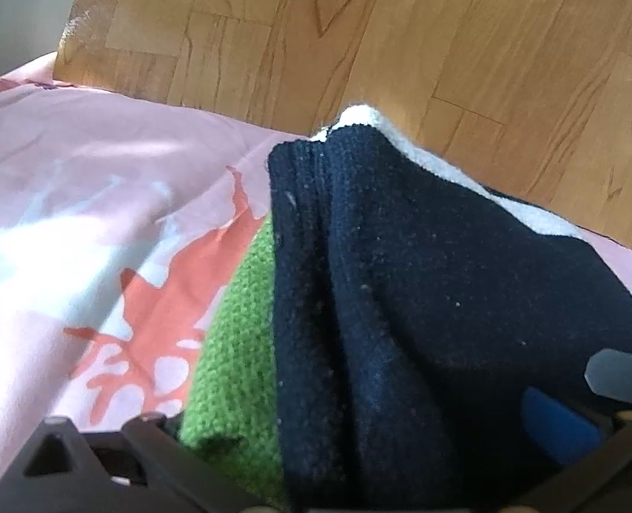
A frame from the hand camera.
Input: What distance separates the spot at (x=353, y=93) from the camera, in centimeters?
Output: 42.9 cm.
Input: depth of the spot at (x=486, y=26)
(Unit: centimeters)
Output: 37.6 cm.
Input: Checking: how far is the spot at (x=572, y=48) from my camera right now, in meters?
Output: 0.372 m.
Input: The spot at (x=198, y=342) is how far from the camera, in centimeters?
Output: 17.5 cm.
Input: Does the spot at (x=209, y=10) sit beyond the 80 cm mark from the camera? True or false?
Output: False.
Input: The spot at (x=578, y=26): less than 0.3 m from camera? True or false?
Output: False.
